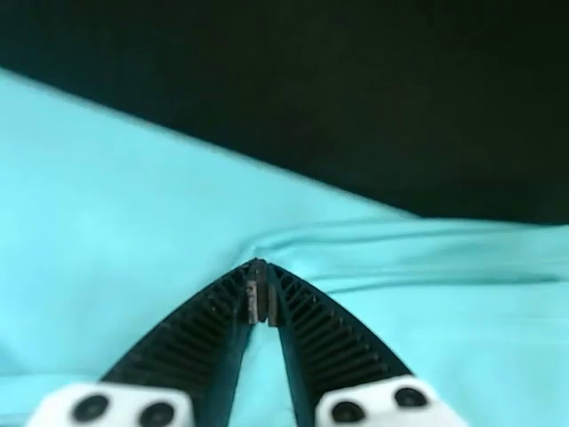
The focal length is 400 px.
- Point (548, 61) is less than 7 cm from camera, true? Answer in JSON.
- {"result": false}
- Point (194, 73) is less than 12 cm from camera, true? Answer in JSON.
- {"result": false}
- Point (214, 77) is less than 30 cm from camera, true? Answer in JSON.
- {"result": true}
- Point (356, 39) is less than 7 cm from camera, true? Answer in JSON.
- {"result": false}
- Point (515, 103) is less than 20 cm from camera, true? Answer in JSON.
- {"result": true}
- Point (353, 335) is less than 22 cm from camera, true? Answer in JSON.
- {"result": true}
